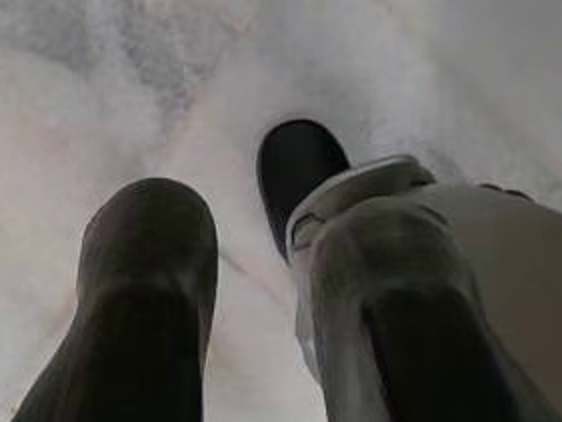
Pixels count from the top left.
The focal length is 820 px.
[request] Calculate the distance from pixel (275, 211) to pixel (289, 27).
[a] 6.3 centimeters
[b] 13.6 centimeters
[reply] [b]
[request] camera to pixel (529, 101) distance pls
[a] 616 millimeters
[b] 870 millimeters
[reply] [a]
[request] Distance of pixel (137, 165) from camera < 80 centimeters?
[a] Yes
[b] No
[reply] [a]
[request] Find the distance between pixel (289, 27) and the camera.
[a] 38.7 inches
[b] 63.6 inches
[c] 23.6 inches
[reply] [c]
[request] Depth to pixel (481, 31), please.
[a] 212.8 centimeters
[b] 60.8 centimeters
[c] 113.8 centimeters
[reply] [b]
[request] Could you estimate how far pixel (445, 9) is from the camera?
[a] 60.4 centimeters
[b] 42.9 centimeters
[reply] [a]
